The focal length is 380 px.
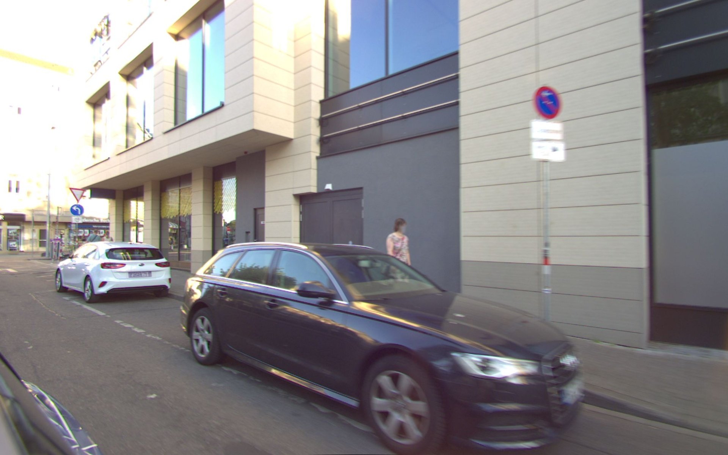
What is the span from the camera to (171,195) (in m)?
16.3

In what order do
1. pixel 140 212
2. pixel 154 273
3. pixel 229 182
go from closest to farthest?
pixel 154 273, pixel 229 182, pixel 140 212

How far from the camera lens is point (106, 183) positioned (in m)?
17.2

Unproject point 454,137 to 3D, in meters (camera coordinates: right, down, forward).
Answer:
(1.80, -1.62, 7.13)

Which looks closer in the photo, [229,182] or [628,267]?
[628,267]

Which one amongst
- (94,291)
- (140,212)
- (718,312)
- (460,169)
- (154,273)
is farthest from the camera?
(140,212)

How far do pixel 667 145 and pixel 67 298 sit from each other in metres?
12.9

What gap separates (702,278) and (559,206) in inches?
75.2

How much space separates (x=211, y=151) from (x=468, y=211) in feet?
26.6

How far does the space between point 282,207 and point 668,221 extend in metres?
8.07

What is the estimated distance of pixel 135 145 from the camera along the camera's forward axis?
16.4 metres

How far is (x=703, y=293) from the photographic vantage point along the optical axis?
4989mm

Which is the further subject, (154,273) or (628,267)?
(154,273)

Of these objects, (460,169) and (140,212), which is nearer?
(460,169)

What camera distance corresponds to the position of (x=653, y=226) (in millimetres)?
5072

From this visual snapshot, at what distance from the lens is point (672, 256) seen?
5.21 meters

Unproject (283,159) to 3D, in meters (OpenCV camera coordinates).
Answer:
(-2.01, -1.75, 10.21)

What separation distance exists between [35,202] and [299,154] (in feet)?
128

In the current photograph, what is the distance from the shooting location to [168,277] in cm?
977

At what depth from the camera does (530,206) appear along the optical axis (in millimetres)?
5995

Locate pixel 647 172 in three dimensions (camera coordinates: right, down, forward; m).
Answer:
(3.84, -0.70, 5.03)

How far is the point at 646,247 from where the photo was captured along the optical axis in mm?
5011

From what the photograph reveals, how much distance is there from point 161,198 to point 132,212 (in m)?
3.68
